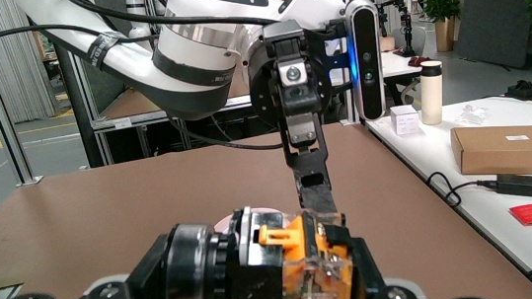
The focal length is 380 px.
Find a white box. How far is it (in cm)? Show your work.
Location: (405, 118)
Edges: (392, 121), (417, 117)
Apparent span = √((417 - 392)² + (121 - 117)²) = 25 px
Real span ≈ 8.5 cm
Depth = focal length · real span / apparent span = 380 · 8.5 / 25 = 129.2 cm
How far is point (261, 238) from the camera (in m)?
0.134
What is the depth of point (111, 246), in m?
0.867
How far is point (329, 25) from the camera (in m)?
0.359
